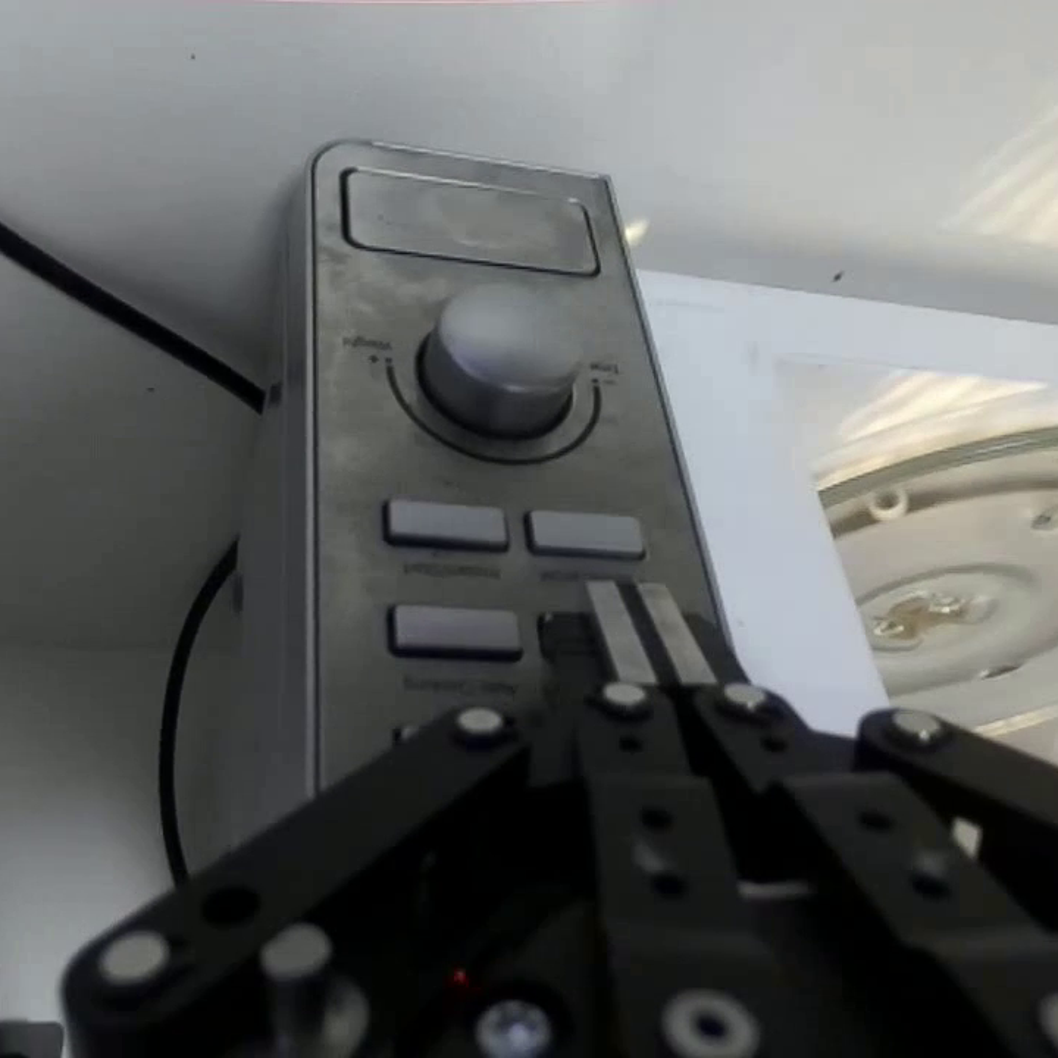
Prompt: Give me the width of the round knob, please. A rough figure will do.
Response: approximately 3 cm

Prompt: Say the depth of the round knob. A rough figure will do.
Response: approximately 20 cm

